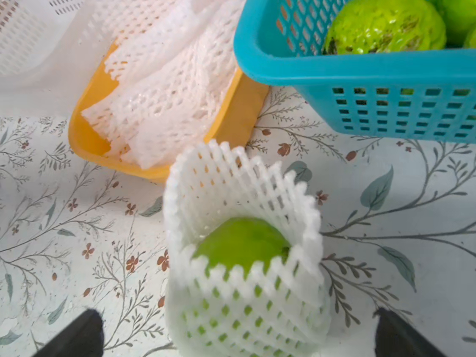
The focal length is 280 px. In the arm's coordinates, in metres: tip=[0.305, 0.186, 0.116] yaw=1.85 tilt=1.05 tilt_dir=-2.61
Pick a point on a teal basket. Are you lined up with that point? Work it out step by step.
Teal basket: at (453, 67)
Where the gripper would land if lowered straight down: (308, 338)
Error right in the image ≈ 0.083 m
Error up in the image ≈ 0.075 m
Image right, in the arm's axes = (cos(yaw), sin(yaw)) = (cos(1.85), sin(1.85)) = (-0.276, 0.961)
Image up, in the arm's axes = (-sin(yaw), cos(yaw)) = (-0.961, -0.276)
Move = error right * image right + error up * image up = 0.083 * (-0.276, 0.961) + 0.075 * (-0.961, -0.276) = (-0.095, 0.059) m
Target = tip + move = (0.305, 0.186) + (-0.095, 0.059) = (0.210, 0.245) m
Length of the move = sqrt((-0.095)^2 + 0.059^2) = 0.112 m
Lined up (within 0.02 m)? 0.112 >= 0.02, so no
